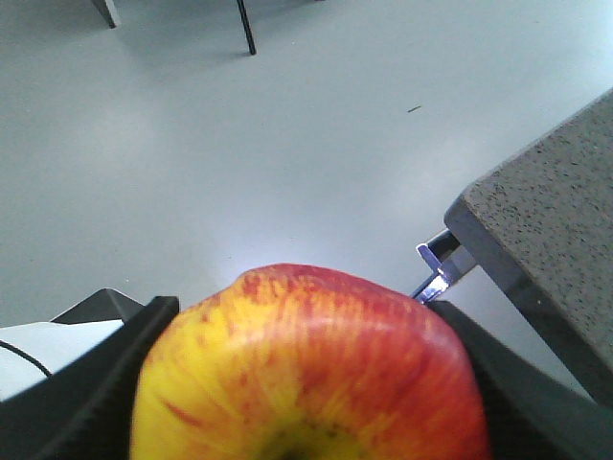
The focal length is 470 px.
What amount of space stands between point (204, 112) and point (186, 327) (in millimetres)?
1345

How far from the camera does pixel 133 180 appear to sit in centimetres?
126.9

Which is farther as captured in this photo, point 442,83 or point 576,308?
point 442,83

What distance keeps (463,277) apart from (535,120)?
1251 millimetres

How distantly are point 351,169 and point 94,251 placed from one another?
2.310ft

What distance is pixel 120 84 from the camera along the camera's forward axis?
1.385m

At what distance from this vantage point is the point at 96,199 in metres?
1.242

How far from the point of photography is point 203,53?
1454mm

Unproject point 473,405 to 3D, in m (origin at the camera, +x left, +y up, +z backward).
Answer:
(-0.029, -0.034, -0.083)

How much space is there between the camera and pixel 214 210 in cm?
125.0

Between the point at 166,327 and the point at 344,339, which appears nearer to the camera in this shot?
the point at 344,339

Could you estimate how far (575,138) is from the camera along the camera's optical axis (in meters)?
0.350

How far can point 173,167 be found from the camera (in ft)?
4.241

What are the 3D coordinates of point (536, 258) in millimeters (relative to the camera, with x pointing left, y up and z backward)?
(-148, -30, -305)

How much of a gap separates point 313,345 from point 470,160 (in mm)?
1380

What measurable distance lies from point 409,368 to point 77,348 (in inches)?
22.03

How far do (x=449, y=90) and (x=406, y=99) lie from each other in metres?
0.143

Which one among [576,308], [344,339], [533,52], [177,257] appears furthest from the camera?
[533,52]

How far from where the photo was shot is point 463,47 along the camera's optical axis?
5.069 feet

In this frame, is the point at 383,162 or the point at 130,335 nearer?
the point at 130,335

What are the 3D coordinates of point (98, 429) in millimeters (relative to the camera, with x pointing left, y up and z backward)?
(32, -34, -74)

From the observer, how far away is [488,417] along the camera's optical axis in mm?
84

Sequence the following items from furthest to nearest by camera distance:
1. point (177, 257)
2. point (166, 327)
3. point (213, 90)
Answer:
point (213, 90) → point (177, 257) → point (166, 327)
